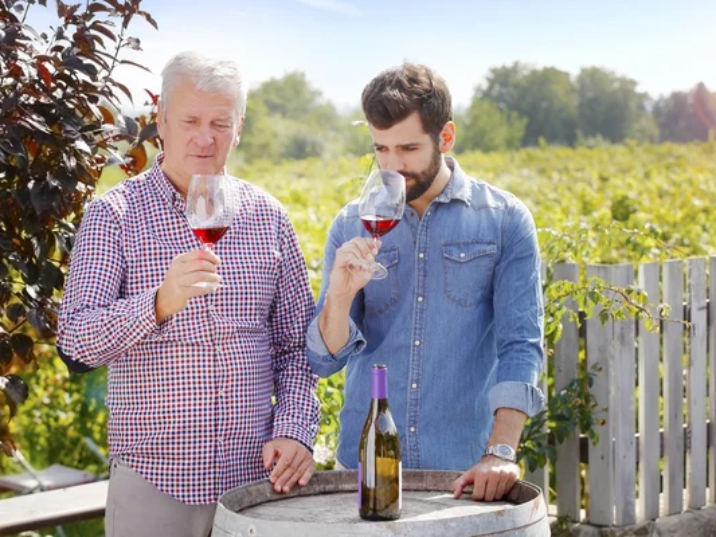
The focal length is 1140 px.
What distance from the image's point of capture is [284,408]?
274 centimetres

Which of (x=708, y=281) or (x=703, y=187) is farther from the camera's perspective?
(x=703, y=187)

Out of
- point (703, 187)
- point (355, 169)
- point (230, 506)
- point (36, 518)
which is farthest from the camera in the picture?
point (355, 169)

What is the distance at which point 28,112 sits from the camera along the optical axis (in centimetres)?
311

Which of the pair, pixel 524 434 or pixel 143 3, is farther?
pixel 524 434

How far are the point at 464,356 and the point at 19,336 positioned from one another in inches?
52.1

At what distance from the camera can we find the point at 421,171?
2.79 metres

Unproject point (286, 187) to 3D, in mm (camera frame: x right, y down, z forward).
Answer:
(-922, -1053, 14786)

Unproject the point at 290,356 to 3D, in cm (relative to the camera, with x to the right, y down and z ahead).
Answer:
(-17, 22, 284)

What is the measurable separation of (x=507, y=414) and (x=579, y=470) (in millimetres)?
2168

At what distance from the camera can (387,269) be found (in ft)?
9.66

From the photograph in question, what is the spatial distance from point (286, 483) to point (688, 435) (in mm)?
3240

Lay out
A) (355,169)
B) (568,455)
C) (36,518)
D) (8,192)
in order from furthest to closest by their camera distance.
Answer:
(355,169) > (568,455) > (36,518) > (8,192)

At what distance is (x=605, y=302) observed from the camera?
4.18 meters

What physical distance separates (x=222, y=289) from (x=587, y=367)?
7.99ft

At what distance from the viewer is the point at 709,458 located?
18.1 feet

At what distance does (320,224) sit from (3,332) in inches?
175

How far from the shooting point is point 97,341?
2472mm

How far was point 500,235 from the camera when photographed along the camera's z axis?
9.57ft

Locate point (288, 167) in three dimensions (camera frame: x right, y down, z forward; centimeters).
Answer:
(-198, -288, 3242)

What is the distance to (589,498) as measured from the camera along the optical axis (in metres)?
4.83

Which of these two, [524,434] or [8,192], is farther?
[524,434]

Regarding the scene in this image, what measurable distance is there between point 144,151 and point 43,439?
13.3 ft
